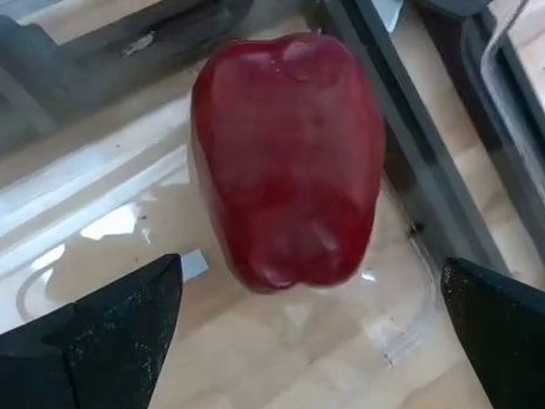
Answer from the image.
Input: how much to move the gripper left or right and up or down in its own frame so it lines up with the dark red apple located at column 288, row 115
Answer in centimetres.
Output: Move 0.7 cm to the left and 4.0 cm up.
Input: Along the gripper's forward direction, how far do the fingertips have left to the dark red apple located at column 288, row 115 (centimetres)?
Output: Still 2.5 cm.
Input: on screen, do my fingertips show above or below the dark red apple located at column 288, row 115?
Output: The fingertips appear below the dark red apple located at column 288, row 115 in the camera image.
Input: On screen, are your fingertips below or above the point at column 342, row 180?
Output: In the photo, the fingertips are below the point at column 342, row 180.
